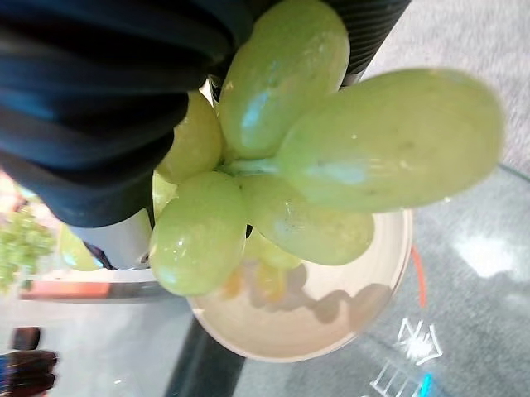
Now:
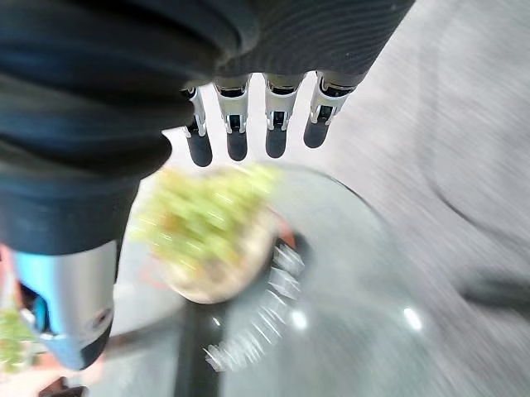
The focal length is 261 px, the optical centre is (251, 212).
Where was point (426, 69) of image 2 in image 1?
out of view
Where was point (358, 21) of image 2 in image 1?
on the gripper
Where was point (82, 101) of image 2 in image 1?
on the gripper
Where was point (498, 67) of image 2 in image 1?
out of view
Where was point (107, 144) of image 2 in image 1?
on the gripper
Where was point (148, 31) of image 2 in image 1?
on the gripper
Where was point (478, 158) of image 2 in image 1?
out of view
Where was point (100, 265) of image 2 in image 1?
on the gripper
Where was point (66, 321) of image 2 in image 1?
on the gripper
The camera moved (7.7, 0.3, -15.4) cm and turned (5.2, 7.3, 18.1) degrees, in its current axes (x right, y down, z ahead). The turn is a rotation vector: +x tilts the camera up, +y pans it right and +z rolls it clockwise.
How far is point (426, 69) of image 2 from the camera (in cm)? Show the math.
Same point in image 1: out of view, so can't triangulate
Depth by eye: about 69.7 cm
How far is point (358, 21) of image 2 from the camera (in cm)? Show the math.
Same point in image 1: it moves with the camera, so can't triangulate
Depth by eye: about 7.0 cm
